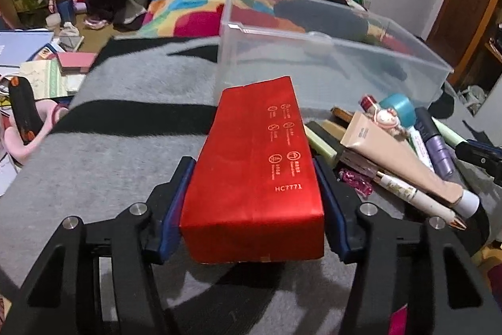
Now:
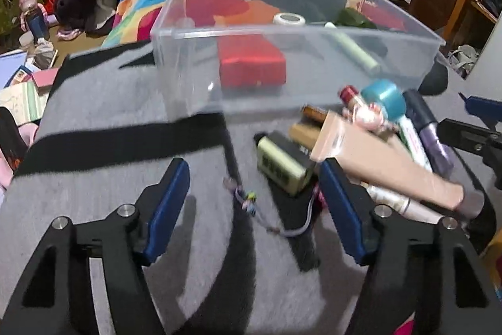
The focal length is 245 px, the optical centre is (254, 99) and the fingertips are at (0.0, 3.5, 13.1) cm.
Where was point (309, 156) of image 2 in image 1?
[340, 142]
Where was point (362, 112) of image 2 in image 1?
[382, 113]
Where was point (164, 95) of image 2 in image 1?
[214, 82]
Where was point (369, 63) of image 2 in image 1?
[386, 84]
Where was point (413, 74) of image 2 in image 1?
[423, 98]
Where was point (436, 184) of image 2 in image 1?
[439, 182]
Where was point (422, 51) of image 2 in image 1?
[433, 81]
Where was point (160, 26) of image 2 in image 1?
[228, 19]
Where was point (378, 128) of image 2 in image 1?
[393, 131]
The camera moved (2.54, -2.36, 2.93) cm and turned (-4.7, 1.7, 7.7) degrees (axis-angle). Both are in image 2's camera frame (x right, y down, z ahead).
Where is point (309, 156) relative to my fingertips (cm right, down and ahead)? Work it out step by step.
In image 1: (340, 142)
Lens distortion: small
With the camera's turn undone = (340, 142) rotated by (4.7, -1.7, -7.7) degrees = (335, 110)
Shift in y = 110 − 156 = -46 px
Pixels from centre = 110 − 99 = 11 px
Depth = (focal length × move down − pixels from centre × move ahead) ÷ shift = (245 × (-2.36) − 11 × 2.93) ÷ (-46) = (-578.2 − 32.23) ÷ (-46) = -610.43 ÷ (-46) = 13.3 cm
Right of the camera ≈ 3.1 cm
Down from the camera ≈ 3.2 cm
Offset = (right, down, depth) − fingertips = (3.1, 3.2, 13.3) − (0.0, 3.5, 13.1) = (3.1, -0.3, 0.2) cm
Between the fingers? maybe
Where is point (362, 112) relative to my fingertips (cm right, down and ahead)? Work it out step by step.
In image 1: (382, 113)
Lens distortion: significant, but it mostly cancels in the depth
With the camera's turn undone = (382, 113) rotated by (4.7, -1.7, -7.7) degrees = (372, 76)
Shift in y = 76 − 112 = -36 px
Pixels from centre = 76 − 99 = -23 px
Depth = (focal length × move down − pixels from centre × move ahead) ÷ shift = (245 × (-2.36) − (-23) × 2.93) ÷ (-36) = (-578.2 − (-67.39)) ÷ (-36) = -510.81 ÷ (-36) = 14.2 cm
Right of the camera ≈ 6.7 cm
Down from the camera ≈ 0.8 cm
Offset = (right, down, depth) − fingertips = (6.7, 0.8, 14.2) − (0.0, 3.5, 13.1) = (6.7, -2.7, 1.1) cm
Between the fingers? no
